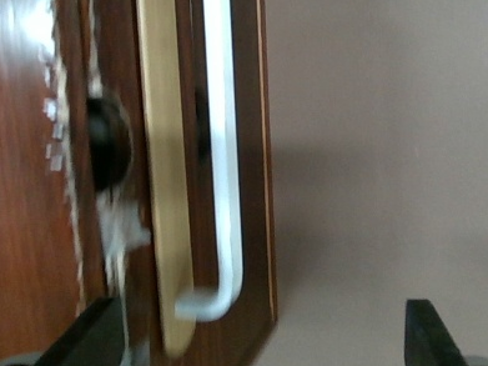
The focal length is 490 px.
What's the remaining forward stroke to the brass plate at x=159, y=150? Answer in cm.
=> approximately 5.0 centimetres
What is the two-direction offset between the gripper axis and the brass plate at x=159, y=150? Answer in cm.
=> left by 4.8 centimetres, then up by 5.5 centimetres
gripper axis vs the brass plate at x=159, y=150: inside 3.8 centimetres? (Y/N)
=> N
